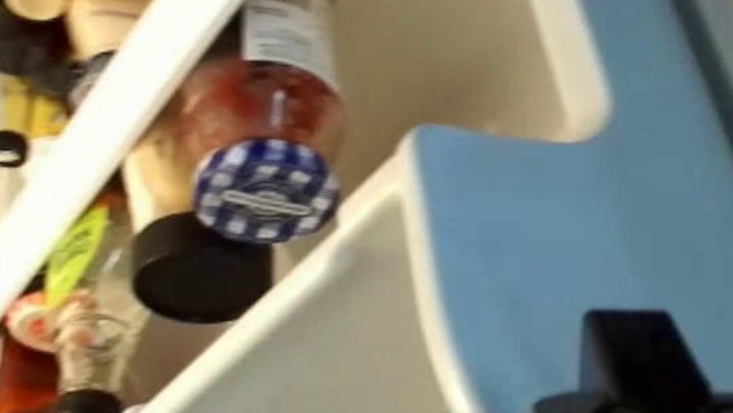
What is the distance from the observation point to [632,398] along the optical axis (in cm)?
13.2

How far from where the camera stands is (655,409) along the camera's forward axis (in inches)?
5.03

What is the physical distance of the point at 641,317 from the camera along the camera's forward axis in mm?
159

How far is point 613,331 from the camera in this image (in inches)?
6.04

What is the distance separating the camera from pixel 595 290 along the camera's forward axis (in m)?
0.182

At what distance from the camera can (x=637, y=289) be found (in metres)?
0.184

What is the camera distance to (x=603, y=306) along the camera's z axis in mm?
180
